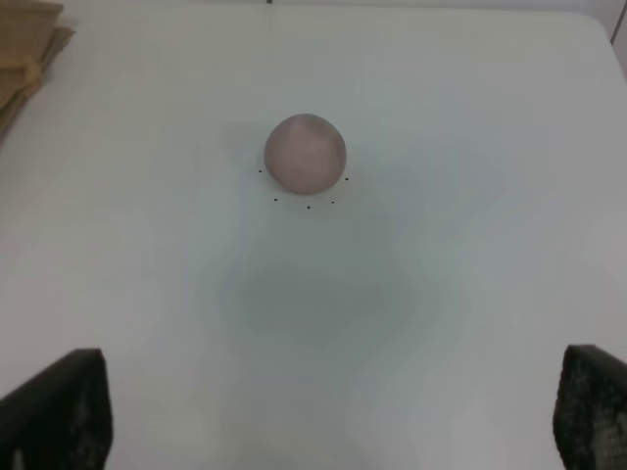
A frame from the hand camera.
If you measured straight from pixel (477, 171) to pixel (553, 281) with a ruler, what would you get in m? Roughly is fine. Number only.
0.13

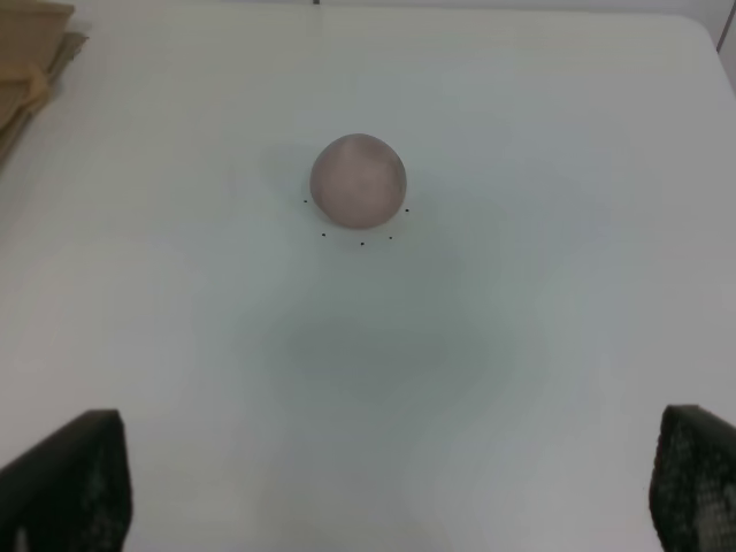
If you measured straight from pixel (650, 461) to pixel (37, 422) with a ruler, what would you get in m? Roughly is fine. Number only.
0.35

